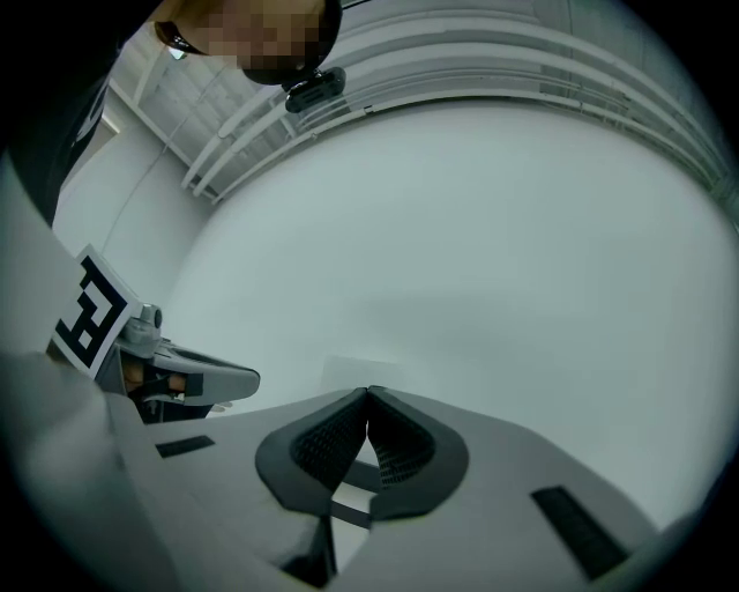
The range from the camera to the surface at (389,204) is 394 millimeters.
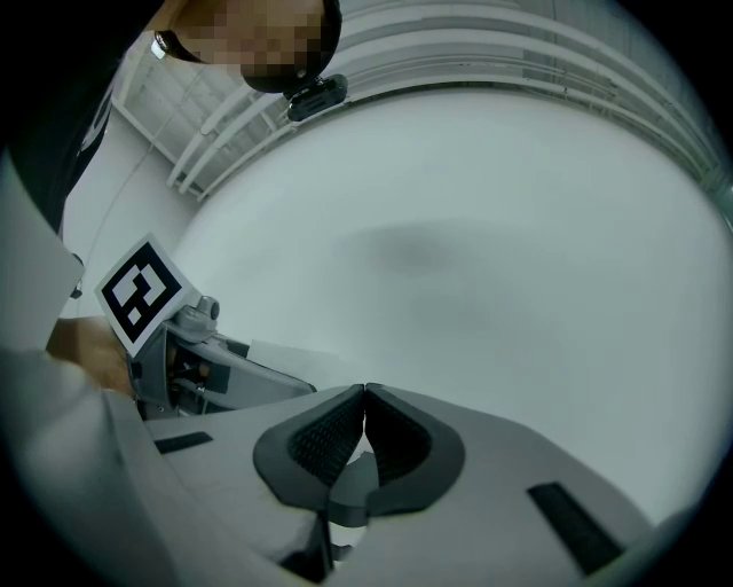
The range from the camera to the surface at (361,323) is 238 millimeters.
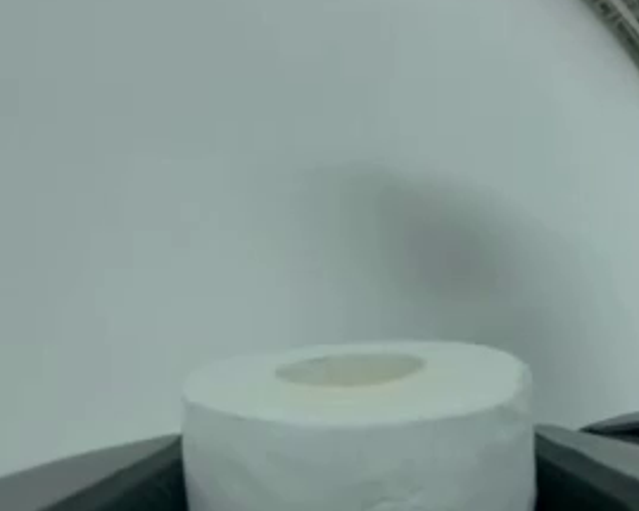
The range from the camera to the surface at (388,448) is 62 millimeters.
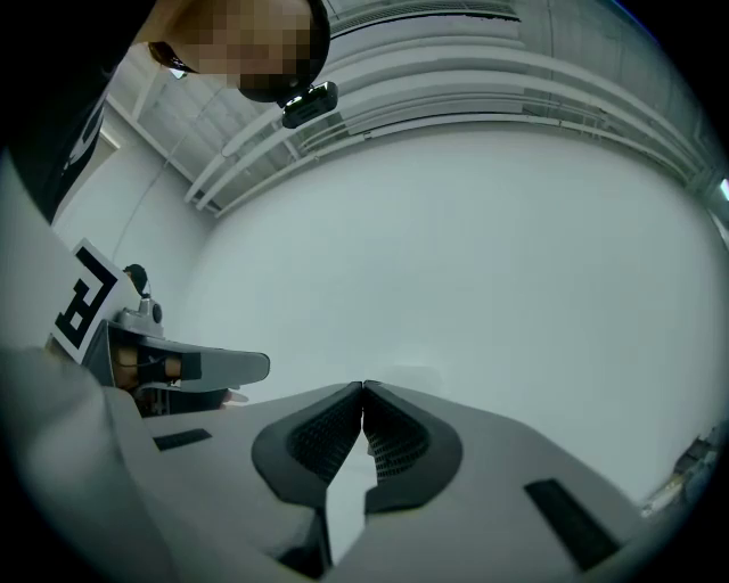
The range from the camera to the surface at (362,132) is 949 millimeters.
